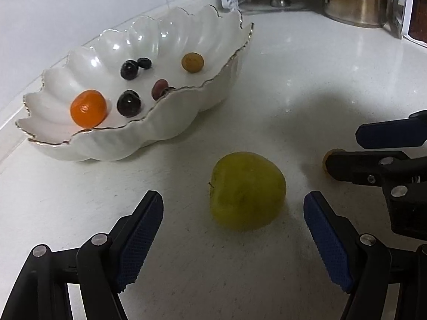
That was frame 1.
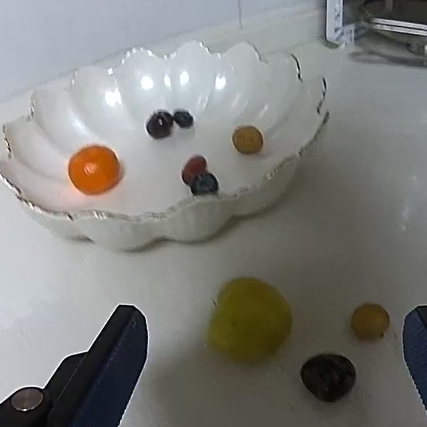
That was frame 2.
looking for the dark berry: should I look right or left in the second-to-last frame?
left
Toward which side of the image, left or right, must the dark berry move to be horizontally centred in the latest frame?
left
